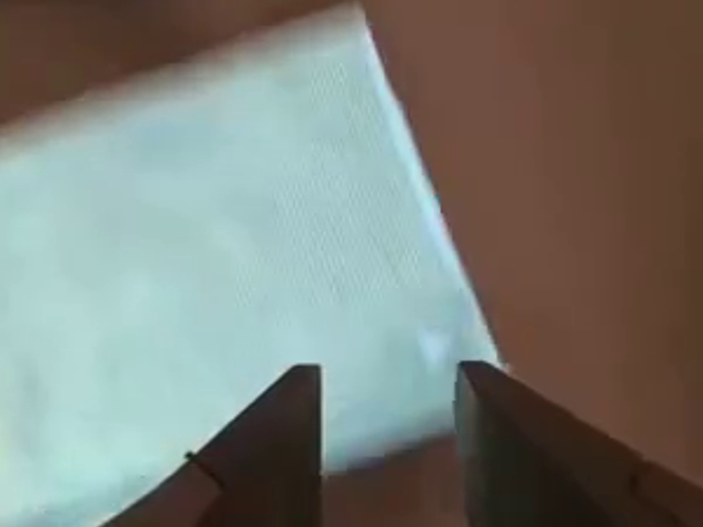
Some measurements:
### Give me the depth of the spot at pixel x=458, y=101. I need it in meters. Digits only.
0.281

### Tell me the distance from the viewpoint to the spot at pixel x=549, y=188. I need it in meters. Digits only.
0.274

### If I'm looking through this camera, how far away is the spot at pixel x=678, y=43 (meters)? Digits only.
0.284

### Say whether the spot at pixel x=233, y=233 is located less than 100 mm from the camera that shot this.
no

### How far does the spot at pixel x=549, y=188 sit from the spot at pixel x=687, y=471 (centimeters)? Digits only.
10.6

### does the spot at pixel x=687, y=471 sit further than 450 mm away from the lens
no

